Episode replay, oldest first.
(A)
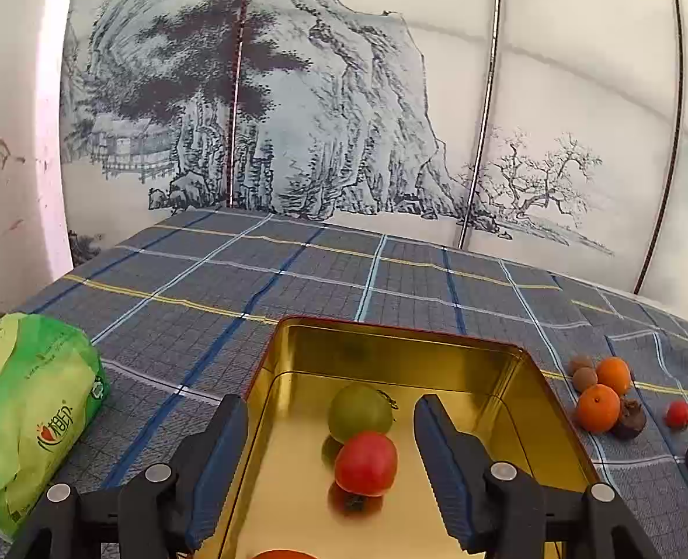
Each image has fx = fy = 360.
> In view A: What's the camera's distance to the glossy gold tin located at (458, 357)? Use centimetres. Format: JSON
{"estimate_cm": 24.2}
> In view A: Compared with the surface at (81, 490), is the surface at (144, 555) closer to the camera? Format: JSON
{"estimate": true}
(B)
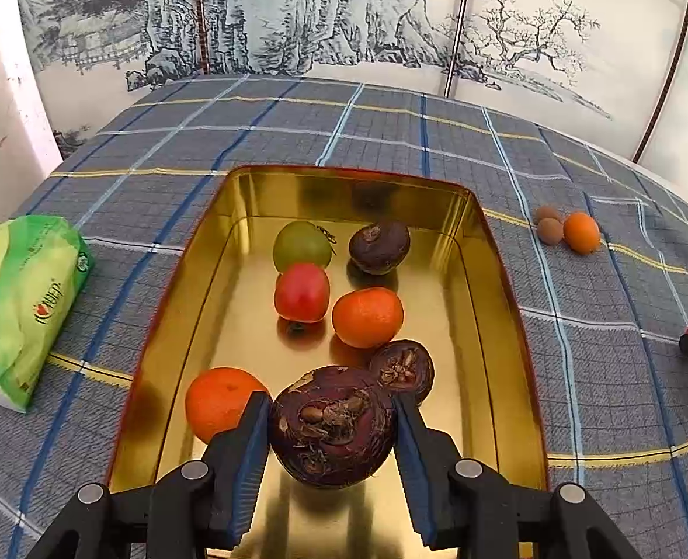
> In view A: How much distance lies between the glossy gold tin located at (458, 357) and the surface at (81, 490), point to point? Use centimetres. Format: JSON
{"estimate_cm": 25.6}
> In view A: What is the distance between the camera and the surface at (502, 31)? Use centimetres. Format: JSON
{"estimate_cm": 55.4}
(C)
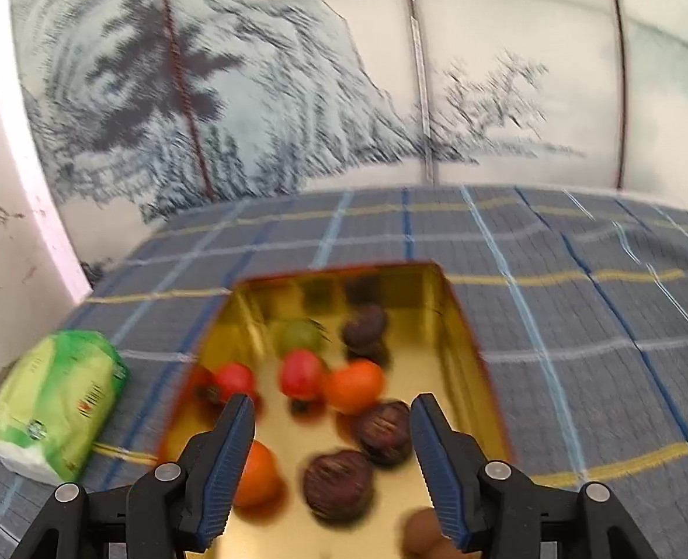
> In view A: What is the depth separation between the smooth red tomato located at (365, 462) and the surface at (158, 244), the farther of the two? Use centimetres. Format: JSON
{"estimate_cm": 30.8}
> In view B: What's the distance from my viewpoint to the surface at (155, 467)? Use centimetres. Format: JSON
{"estimate_cm": 14.2}
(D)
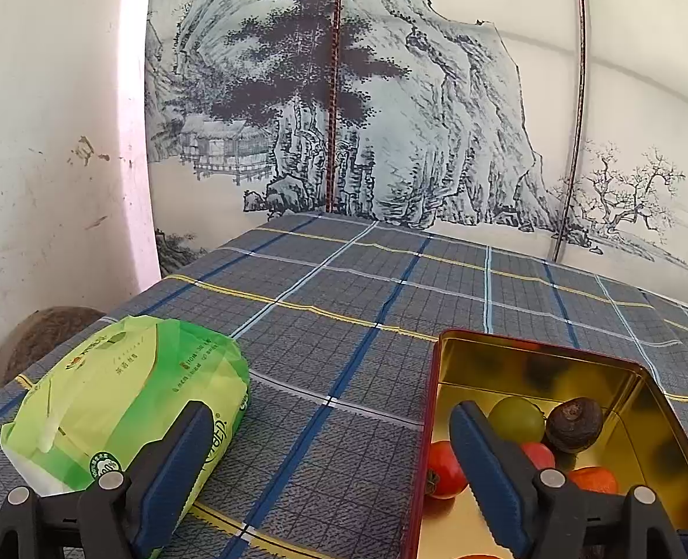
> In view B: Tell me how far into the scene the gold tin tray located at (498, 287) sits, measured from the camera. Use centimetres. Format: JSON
{"estimate_cm": 19.4}
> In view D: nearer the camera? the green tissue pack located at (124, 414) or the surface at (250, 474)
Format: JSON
{"estimate": "green tissue pack located at (124, 414)"}
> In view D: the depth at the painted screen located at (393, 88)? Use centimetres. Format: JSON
{"estimate_cm": 62.6}
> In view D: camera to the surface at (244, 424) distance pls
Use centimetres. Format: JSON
{"estimate_cm": 20.7}
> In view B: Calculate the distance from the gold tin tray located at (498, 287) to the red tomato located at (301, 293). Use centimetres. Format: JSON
{"estimate_cm": 11.2}
